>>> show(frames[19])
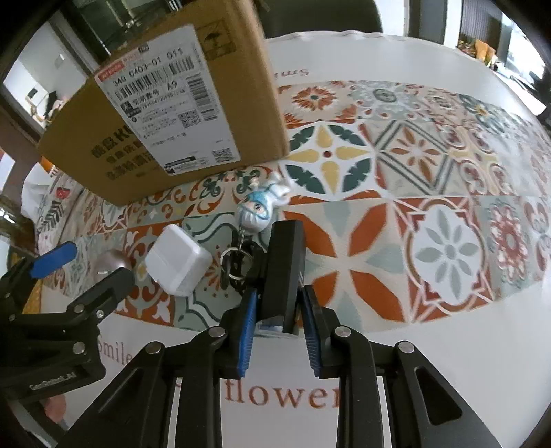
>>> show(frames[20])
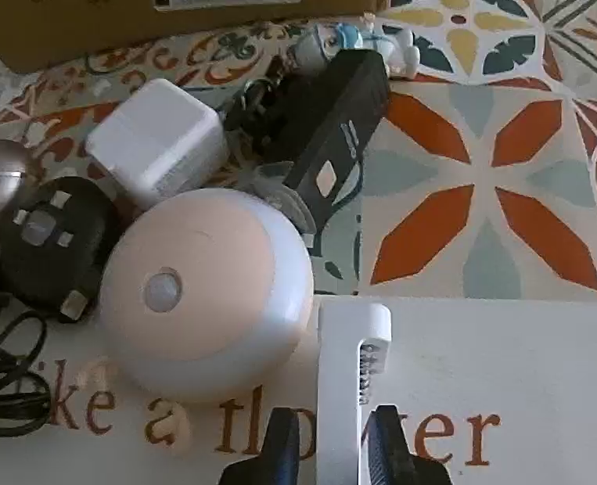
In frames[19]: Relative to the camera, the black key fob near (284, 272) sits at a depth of 0.115 m.
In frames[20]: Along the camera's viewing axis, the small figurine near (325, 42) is 0.187 m out.
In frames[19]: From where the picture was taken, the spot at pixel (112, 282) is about 0.096 m away.
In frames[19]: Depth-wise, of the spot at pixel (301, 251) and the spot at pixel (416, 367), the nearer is the spot at pixel (416, 367).
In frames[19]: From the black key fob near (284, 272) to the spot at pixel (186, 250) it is 0.077 m.
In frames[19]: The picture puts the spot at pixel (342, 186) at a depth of 0.167 m.
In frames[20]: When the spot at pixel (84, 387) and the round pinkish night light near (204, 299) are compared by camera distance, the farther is the spot at pixel (84, 387).
